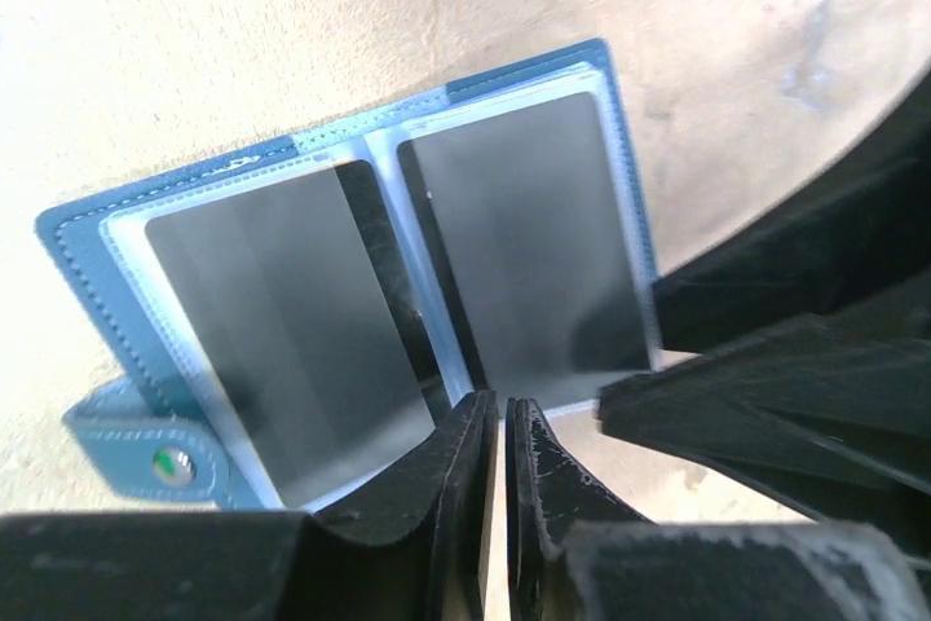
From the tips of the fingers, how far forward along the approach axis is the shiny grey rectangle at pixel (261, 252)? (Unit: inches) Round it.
1 in.
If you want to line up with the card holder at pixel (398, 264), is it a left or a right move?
Left for the card holder at pixel (398, 264).
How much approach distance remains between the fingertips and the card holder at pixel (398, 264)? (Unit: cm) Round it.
I'd say 3 cm.
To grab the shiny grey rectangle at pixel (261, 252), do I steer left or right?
Left, no doubt.
